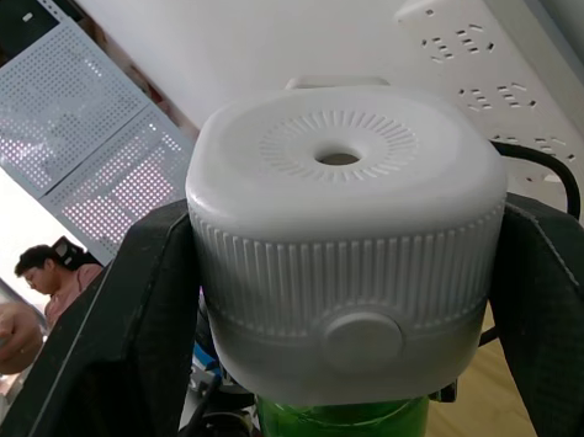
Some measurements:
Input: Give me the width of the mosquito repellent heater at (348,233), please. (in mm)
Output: roughly 49 millimetres
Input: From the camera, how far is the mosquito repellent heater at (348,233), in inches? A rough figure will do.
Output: roughly 3 inches
